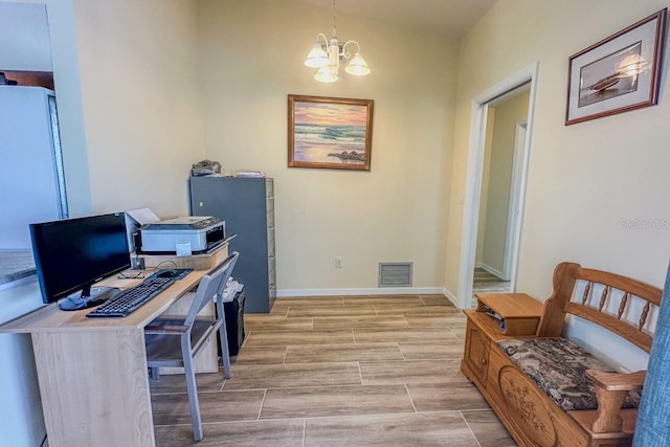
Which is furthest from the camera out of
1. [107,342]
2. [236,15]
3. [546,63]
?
[236,15]

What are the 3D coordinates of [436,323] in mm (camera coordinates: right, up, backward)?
(991, -986, -2791)

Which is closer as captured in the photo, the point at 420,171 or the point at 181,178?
the point at 181,178

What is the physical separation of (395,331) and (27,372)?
2.39 meters

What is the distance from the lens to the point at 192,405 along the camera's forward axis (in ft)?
4.84

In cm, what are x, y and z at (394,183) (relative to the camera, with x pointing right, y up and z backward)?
(69, 47, -333)

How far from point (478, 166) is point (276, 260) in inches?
95.2

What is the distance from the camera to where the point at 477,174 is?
2922 millimetres

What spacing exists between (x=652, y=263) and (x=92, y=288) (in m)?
2.74

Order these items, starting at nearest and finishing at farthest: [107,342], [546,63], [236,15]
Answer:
[107,342], [546,63], [236,15]

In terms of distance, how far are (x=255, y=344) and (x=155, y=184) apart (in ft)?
5.04

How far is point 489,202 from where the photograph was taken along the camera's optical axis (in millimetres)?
4441

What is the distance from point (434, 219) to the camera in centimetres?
343

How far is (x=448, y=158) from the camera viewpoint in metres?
3.34

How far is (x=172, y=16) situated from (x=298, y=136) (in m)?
1.47

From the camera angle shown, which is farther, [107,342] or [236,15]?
[236,15]

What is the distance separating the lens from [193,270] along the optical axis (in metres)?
1.86

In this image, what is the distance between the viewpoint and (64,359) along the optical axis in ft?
3.83

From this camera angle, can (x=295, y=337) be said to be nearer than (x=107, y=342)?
No

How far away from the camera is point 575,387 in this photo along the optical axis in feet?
4.00

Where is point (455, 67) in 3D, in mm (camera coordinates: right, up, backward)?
(1366, 1762, -3213)

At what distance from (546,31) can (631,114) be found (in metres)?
0.94

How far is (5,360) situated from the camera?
1.15 m
